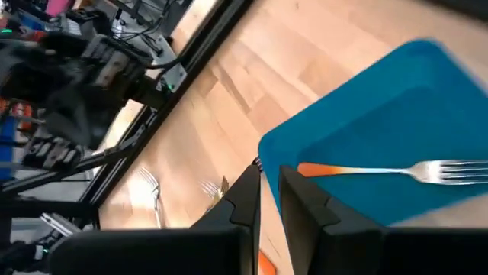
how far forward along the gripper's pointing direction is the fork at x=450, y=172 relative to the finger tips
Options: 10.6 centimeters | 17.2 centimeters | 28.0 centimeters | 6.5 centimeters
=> 10.6 centimeters
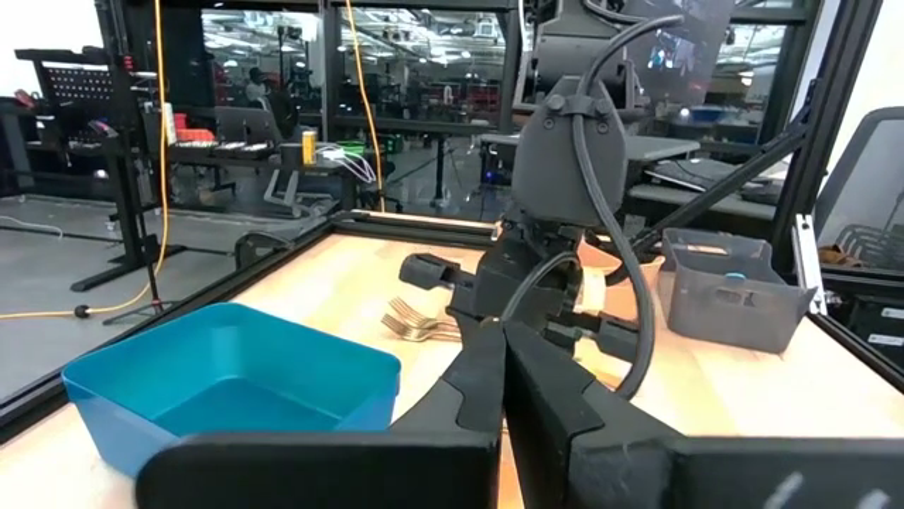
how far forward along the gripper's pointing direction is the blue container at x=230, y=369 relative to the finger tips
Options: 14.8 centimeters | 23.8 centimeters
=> 23.8 centimeters
